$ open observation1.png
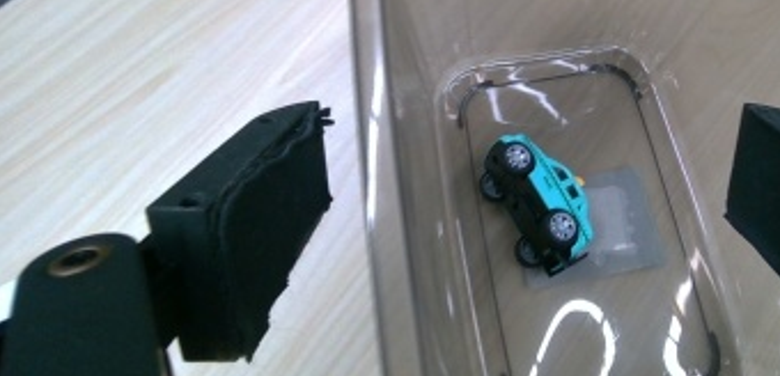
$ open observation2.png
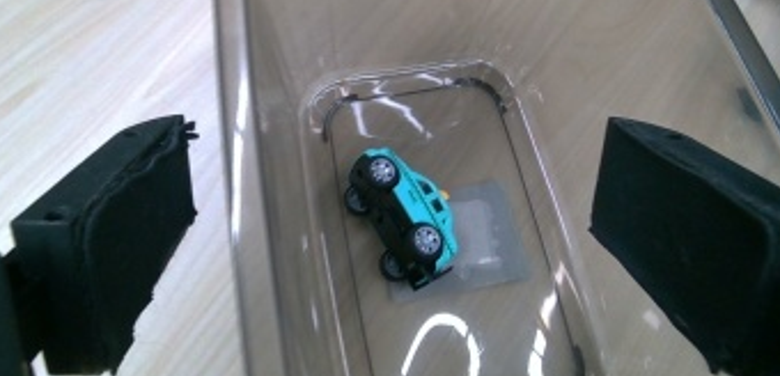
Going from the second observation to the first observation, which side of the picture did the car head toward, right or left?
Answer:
right
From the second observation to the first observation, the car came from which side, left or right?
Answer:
left
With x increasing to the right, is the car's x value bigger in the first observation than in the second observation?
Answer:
yes
